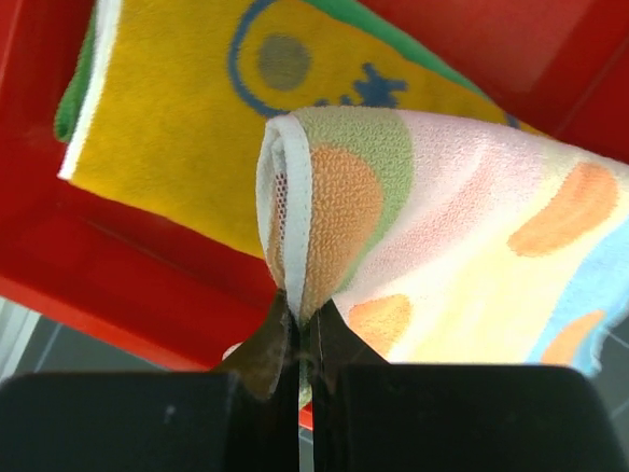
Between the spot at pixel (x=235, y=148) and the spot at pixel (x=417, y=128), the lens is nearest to the spot at pixel (x=417, y=128).
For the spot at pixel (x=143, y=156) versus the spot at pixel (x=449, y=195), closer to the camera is the spot at pixel (x=449, y=195).
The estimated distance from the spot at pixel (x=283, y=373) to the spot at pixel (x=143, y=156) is 183mm.
